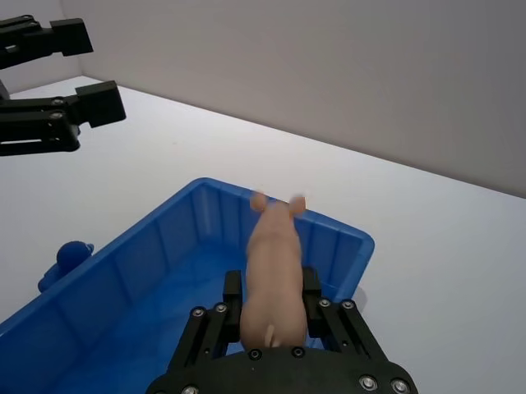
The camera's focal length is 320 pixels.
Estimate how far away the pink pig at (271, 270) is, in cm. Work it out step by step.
True size ≈ 2.6 cm
Edge pixels: (246, 270), (302, 270)
Apparent size = 302 − 246 = 56 px
Distance = focal length × true size / apparent size = 320 × 2.6 / 56 = 14.9 cm
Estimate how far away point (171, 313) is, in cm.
27.6
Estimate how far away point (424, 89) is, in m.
0.416
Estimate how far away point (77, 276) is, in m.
0.225
